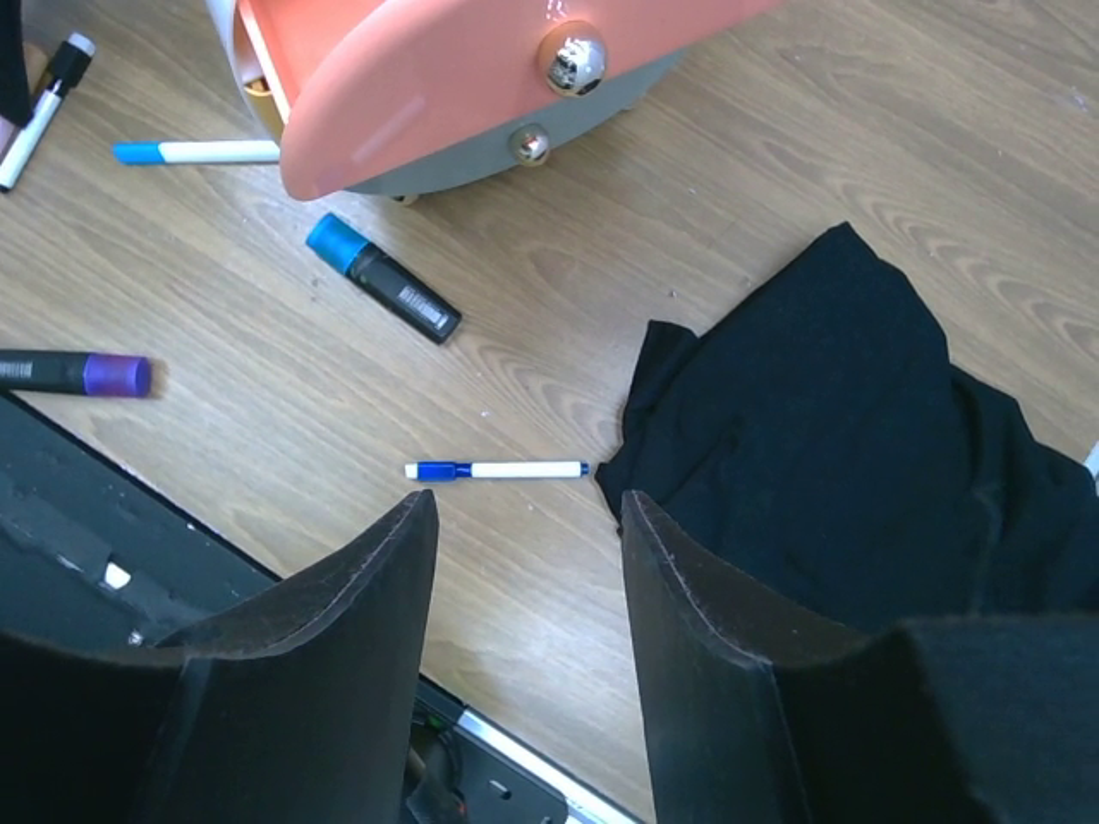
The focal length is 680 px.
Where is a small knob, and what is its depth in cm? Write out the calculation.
Position in the image: (574, 50)
Endpoints: (544, 75), (603, 43)
Size in pixels = sqrt((603 - 544)^2 + (75 - 43)^2) = 67 px
True size ≈ 2.1 cm
Depth = focal length * true size / size in pixels = 680 * 2.1 / 67 = 21.3 cm
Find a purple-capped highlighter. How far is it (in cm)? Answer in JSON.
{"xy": [62, 373], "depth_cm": 40.9}
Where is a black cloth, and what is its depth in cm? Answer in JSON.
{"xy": [814, 442], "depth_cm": 40.3}
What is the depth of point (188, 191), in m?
0.429
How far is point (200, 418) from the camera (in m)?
0.422
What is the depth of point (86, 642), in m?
0.413
